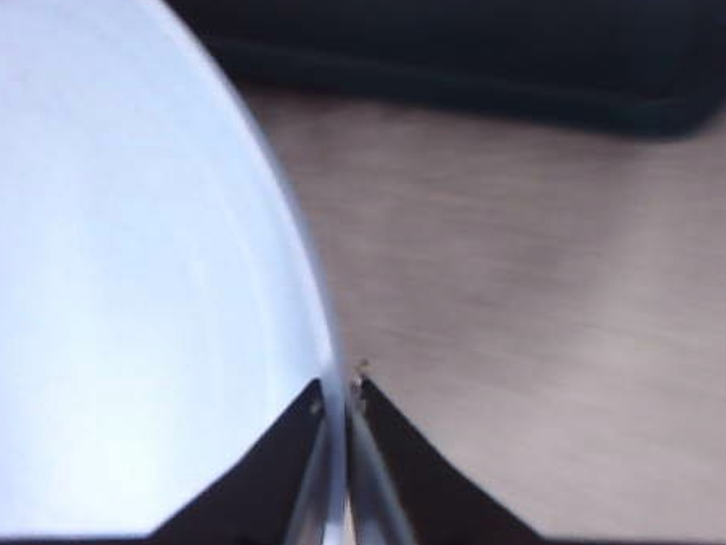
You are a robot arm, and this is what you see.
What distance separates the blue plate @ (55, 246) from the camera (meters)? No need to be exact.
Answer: approx. 0.16 meters
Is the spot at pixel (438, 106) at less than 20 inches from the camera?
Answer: yes
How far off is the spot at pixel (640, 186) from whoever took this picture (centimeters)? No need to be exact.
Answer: approx. 22 centimeters
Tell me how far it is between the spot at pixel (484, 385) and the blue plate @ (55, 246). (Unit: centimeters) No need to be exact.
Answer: approx. 14 centimeters
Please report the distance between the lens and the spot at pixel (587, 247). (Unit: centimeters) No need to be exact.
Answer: approx. 23 centimeters
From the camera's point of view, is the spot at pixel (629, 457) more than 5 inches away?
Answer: yes
